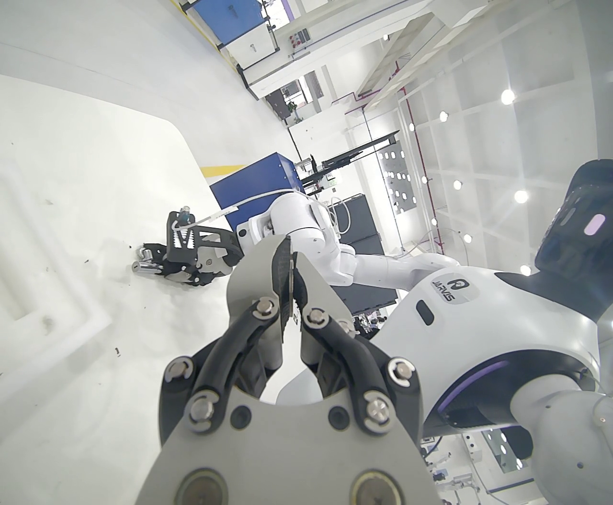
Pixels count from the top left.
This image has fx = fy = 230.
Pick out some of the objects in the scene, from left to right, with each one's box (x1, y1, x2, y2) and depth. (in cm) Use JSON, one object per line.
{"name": "blue box", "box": [192, 0, 265, 44], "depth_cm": 328.6}
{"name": "blue box", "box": [210, 153, 305, 231], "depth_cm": 89.0}
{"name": "black cabinet", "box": [333, 195, 397, 315], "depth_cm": 396.1}

